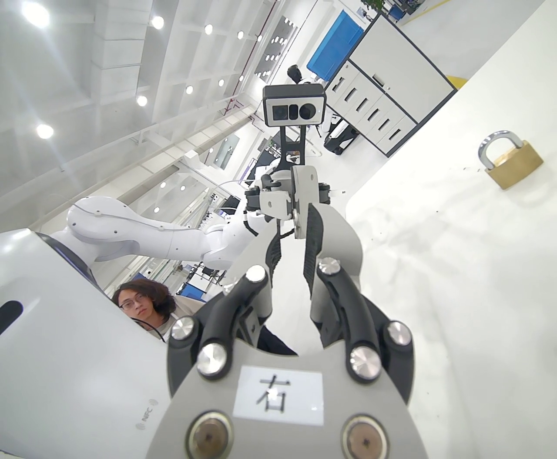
What distance separates point (451, 390) from point (90, 335) in m? Leave out the unit. 0.452
is point (119, 215) nearer to camera compared to the white label at (279, 394) No.
Which lies at the greater depth: point (334, 248) or point (451, 390)? point (451, 390)
